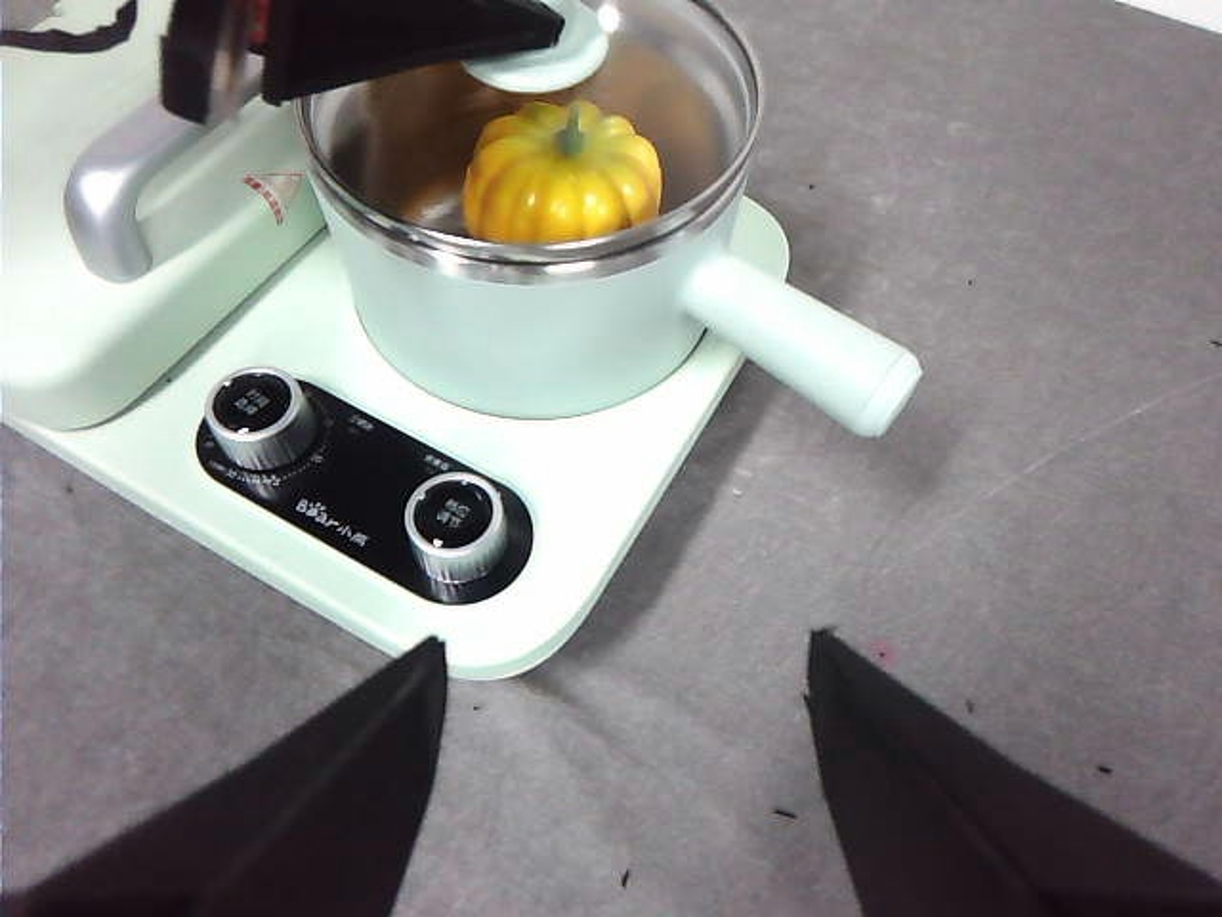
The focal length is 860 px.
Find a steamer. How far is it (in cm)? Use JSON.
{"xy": [537, 325], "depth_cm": 28.4}
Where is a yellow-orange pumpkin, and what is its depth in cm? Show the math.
Pixel: (566, 178)
Endpoints: (465, 176), (662, 167)
Size in pixels = √((662 - 465)² + (176 - 167)²) = 197 px
True size ≈ 7.8 cm
Distance = focal length × true size / size in pixels = 860 × 7.8 / 197 = 34.1 cm
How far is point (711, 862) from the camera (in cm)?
30.6
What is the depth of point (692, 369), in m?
0.35
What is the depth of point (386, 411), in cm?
33.2
